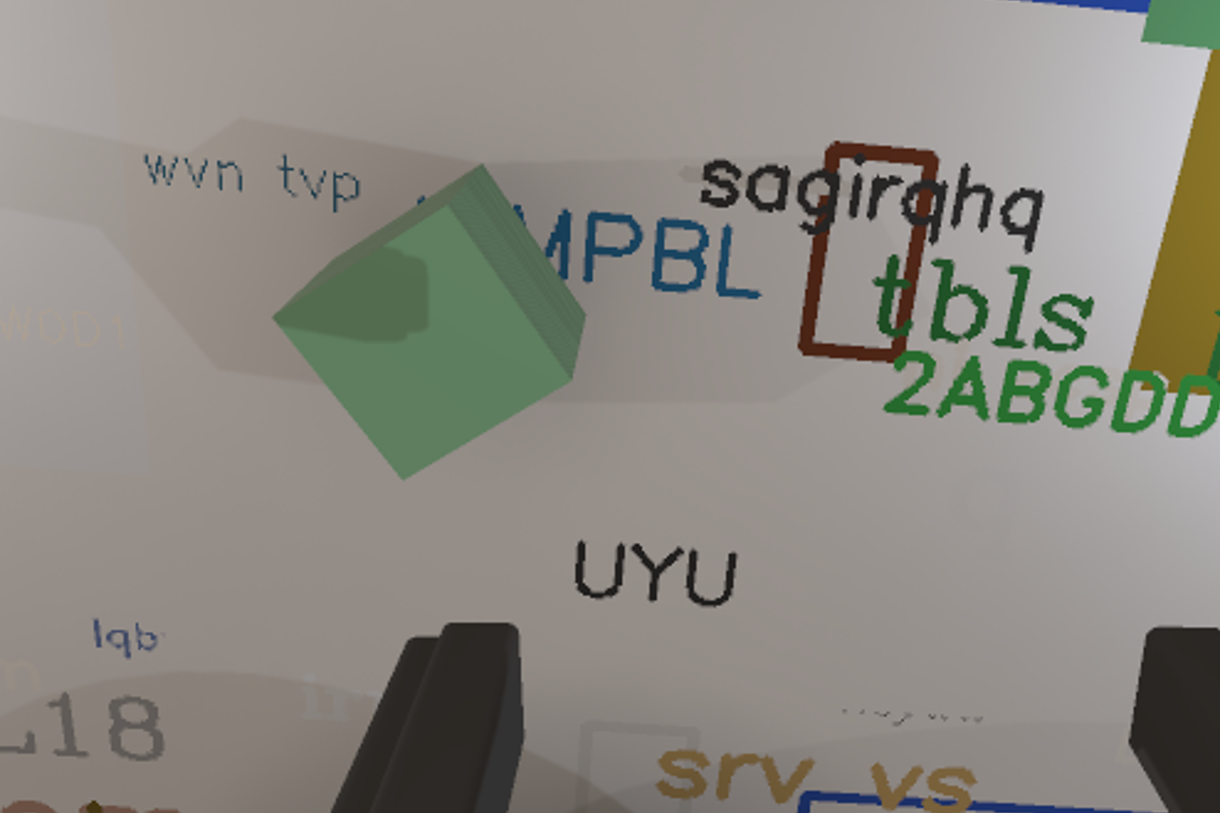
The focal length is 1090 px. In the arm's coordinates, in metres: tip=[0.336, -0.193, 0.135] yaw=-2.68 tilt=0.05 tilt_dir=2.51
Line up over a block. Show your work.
Block: at (438, 324)
Where the gripper would land: (750, 328)
Offset right in the image ≈ -0.056 m
Offset up in the image ≈ 0.012 m
Image right, in the arm's axes = (cos(yaw), sin(yaw)) = (cos(-2.68), sin(-2.68)) = (-0.895, -0.445)
Image up, in the arm's axes = (-sin(yaw), cos(yaw)) = (0.445, -0.895)
Move = offset right × image right + offset up × image up = -0.056 × (-0.895, -0.445) + 0.012 × (0.445, -0.895) = (0.055, 0.014) m
New position = tip + move = (0.336, -0.193) + (0.055, 0.014) = (0.391, -0.179) m
Distance to move = √(0.055² + 0.014²) = 0.057 m
Lined up before the move (within 0.02 m)? 0.057 ≥ 0.02, so no
